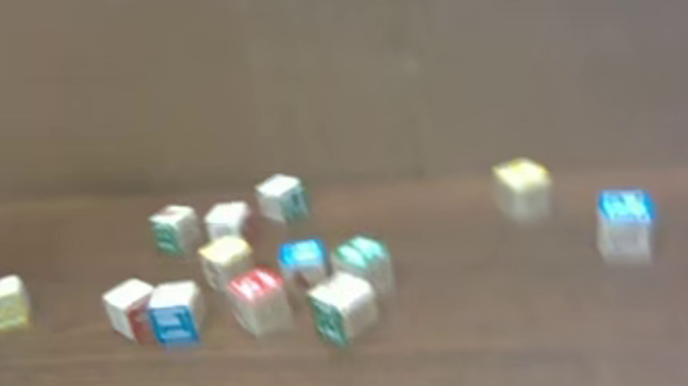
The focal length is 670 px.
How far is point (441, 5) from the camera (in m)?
0.54
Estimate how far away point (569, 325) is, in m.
0.39
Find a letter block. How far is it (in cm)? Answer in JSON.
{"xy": [244, 285], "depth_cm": 45.3}
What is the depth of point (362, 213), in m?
0.58
